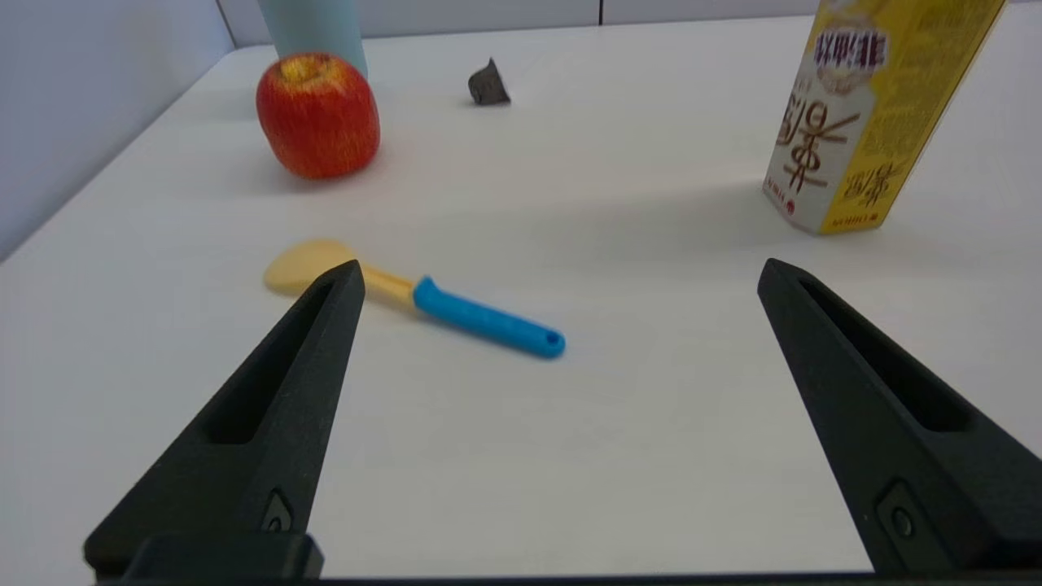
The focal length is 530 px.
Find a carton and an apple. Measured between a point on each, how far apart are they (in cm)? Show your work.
Carton: pixel (891, 47), depth ≈ 22.7 cm
Apple: pixel (316, 104), depth ≈ 32.5 cm
Offset across the image ≈ 29.1 cm
Depth offset = 32.5 − 22.7 = 9.8 cm
Distance = √(offset across the image² + depth offset²) = √(29.1² + 9.8²) = 30.7 cm
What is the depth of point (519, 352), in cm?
24.8
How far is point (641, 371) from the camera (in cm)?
23.6
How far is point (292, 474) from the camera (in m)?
0.079
